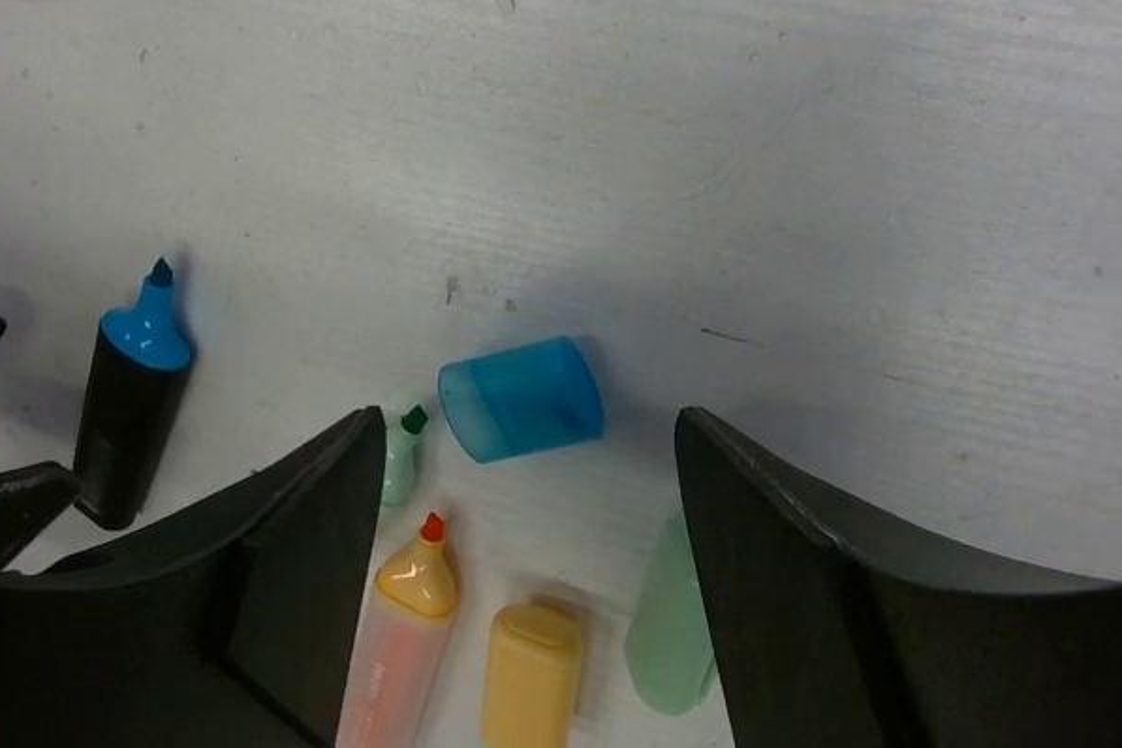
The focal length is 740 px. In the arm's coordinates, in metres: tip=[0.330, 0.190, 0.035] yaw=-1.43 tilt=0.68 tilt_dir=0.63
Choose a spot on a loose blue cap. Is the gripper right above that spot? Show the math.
Loose blue cap: pixel (519, 399)
Where the gripper would land: (541, 384)
Error right in the image ≈ -0.006 m
Error up in the image ≈ -0.004 m
Image right, in the arm's axes = (cos(yaw), sin(yaw)) = (cos(-1.43), sin(-1.43)) = (0.140, -0.990)
Image up, in the arm's axes = (-sin(yaw), cos(yaw)) = (0.990, 0.140)
Move = error right × image right + error up × image up = -0.006 × (0.140, -0.990) + (-0.004) × (0.990, 0.140) = (-0.005, 0.005) m
Target = tip + move = (0.330, 0.190) + (-0.005, 0.005) = (0.325, 0.195) m
Distance to move = √((-0.005)² + 0.005²) = 0.007 m
Lined up (within 0.02 m)? 0.007 < 0.02, so yes
